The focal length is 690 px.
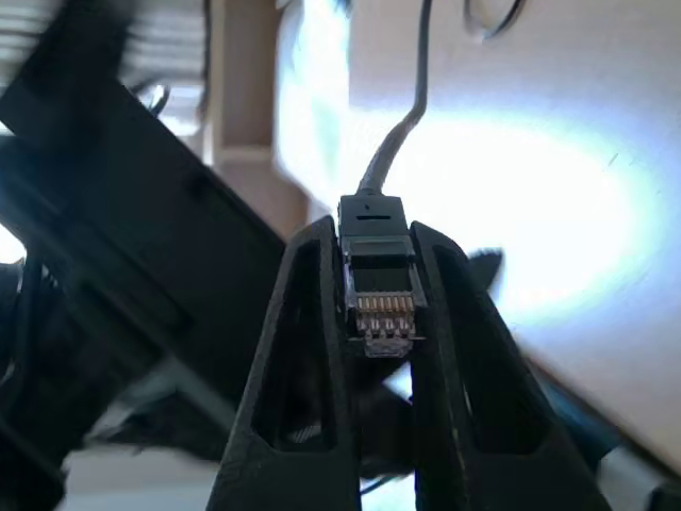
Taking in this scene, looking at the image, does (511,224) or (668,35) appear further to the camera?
(511,224)

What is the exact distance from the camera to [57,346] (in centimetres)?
21.5

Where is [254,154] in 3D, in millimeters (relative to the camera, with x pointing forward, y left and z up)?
(2489, 316, 366)

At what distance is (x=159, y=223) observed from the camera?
203 millimetres

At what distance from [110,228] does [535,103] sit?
0.498 m

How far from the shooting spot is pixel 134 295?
198 mm

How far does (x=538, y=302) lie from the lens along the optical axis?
622mm

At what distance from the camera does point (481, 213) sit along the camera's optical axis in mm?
726

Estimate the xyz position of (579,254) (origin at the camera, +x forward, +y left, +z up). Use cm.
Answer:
(56.3, -19.3, 0.0)

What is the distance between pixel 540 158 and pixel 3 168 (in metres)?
0.508

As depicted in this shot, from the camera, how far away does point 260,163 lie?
2506 millimetres

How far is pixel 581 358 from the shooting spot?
56.4cm

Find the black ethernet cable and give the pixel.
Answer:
(376,233)

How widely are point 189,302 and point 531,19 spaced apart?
1.712 ft

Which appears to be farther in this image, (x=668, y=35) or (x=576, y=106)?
(x=576, y=106)

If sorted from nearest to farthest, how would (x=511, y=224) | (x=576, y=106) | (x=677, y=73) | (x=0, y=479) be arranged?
(x=0, y=479)
(x=677, y=73)
(x=576, y=106)
(x=511, y=224)

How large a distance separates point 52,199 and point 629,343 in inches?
17.14

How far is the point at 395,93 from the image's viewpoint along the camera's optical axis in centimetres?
94.6
